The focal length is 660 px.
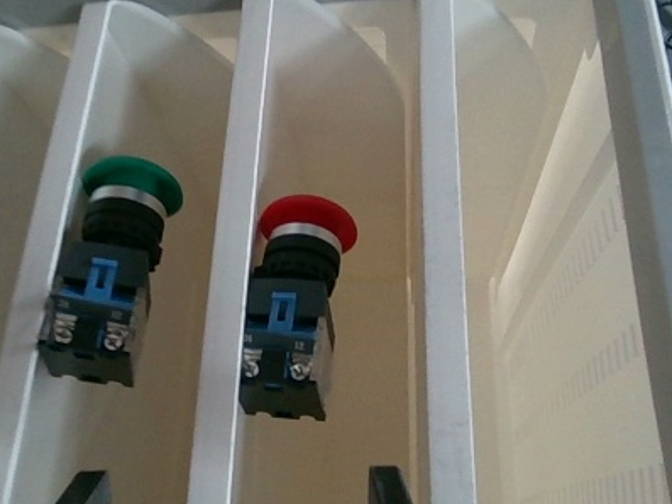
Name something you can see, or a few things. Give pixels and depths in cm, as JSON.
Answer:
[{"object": "divider", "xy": [222, 345], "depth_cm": 19.3}, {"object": "red button", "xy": [300, 295], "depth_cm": 21.3}]

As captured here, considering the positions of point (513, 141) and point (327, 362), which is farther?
point (513, 141)

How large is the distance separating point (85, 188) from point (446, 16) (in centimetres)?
14.4

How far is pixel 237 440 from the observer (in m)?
0.193

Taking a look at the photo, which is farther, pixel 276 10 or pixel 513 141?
pixel 513 141

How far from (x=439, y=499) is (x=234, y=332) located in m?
0.073

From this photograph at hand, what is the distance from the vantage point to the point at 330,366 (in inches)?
9.03

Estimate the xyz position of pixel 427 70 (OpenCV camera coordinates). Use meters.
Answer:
(0.031, -0.063, 0.230)

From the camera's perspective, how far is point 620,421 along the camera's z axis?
0.249 m

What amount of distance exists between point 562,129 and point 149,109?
18.7cm

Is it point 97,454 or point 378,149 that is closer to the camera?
point 97,454

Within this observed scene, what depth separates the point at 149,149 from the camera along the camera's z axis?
278mm

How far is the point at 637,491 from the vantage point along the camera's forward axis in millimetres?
219

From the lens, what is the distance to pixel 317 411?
0.703 ft

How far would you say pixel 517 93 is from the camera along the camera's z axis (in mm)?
292

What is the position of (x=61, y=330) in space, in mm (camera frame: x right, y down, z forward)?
(-84, 24, 195)

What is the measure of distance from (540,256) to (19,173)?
0.268 metres

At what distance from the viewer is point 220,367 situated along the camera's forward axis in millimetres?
190
